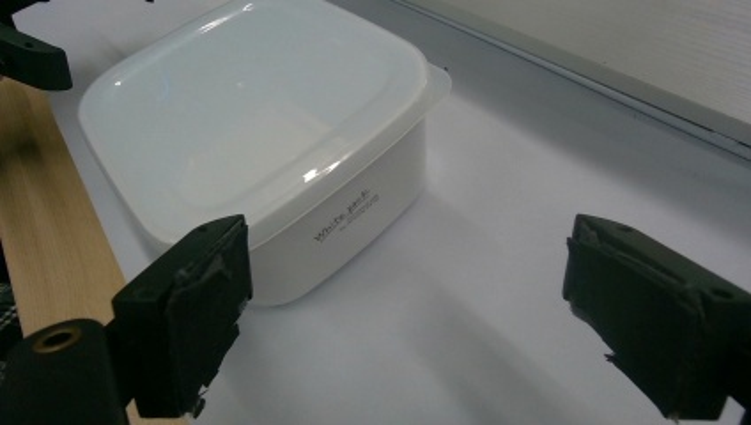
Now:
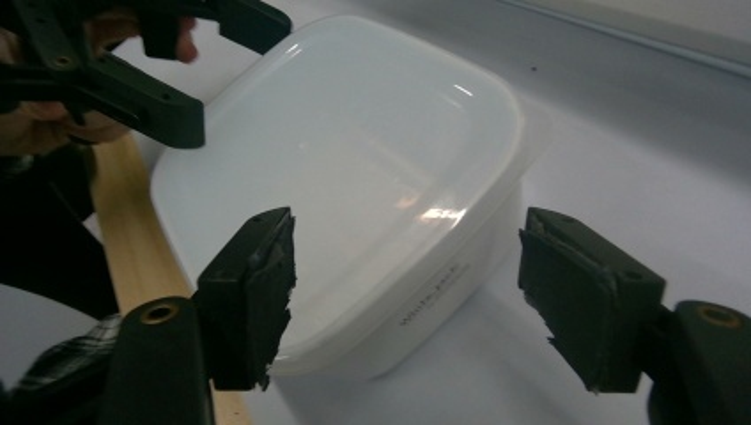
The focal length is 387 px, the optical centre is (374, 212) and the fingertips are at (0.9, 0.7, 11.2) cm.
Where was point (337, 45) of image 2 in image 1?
[280, 9]
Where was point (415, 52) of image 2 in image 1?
[347, 21]
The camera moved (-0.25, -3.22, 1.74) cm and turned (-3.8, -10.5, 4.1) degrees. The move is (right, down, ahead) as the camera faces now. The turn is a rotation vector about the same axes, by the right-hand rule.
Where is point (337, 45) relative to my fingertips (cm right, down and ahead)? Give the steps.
Match in image 1: (280, 9)
Lens distortion: small
With the camera's turn undone = (280, 9) rotated by (3.8, 10.5, -4.1) degrees = (335, -13)
Disparity in y = -13 - 45 = -58 px
Pixels from centre = -13 - 212 = -225 px
Depth = (focal length * move down - pixels from centre * move ahead) / disparity = (387 * (-3.22) - (-225) * 1.74) / (-58) = (-1246.14 - (-391.5)) / (-58) = -854.64 / (-58) = 14.7 cm
Right of the camera = (x - centre x) * depth / focal length = (337 - 374) * 14.7 / 387 = -1.4 cm
Down from the camera = (y - centre y) * depth / focal length = (45 - 212) * 14.7 / 387 = -6.3 cm
From the fingertips = (right, down, depth) - fingertips = (-1.4, -6.3, 14.7) - (0.9, 0.7, 11.2) = (-2.3, -7.0, 3.5) cm
Would closing now pinch that exact spot? no
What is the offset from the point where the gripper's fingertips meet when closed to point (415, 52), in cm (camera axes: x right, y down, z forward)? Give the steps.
Match in image 1: (347, 21)
Lens distortion: small
With the camera's turn undone = (347, 21) rotated by (3.8, 10.5, -4.1) degrees = (403, -12)
Disparity in y = -12 - 52 = -64 px
Pixels from centre = -12 - 212 = -224 px
Depth = (focal length * move down - pixels from centre * move ahead) / disparity = (387 * (-3.22) - (-224) * 1.74) / (-64) = (-1246.14 - (-389.76)) / (-64) = -856.38 / (-64) = 13.4 cm
Right of the camera = (x - centre x) * depth / focal length = (415 - 374) * 13.4 / 387 = 1.4 cm
Down from the camera = (y - centre y) * depth / focal length = (52 - 212) * 13.4 / 387 = -5.5 cm
From the fingertips = (right, down, depth) - fingertips = (1.4, -5.5, 13.4) - (0.9, 0.7, 11.2) = (0.5, -6.2, 2.2) cm
Would closing now pinch that exact spot? no
